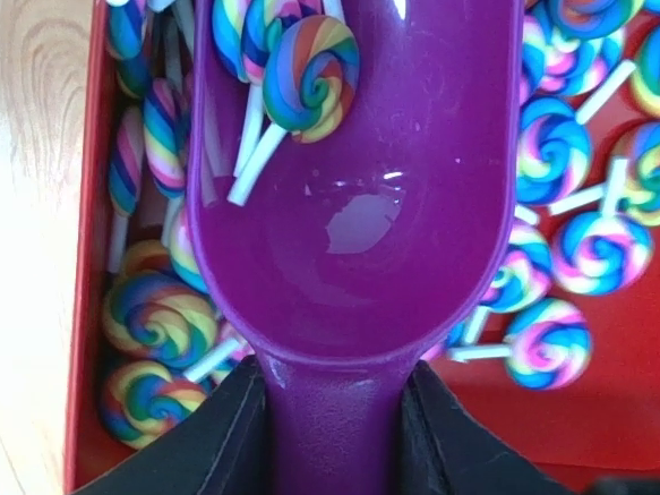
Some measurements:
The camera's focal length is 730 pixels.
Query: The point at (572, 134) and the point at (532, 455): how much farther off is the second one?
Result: 4.3 cm
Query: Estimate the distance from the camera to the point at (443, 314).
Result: 11.3 cm
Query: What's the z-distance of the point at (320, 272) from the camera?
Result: 11.9 cm
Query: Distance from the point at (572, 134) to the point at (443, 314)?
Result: 9.0 cm
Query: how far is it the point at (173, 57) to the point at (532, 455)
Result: 15.9 cm
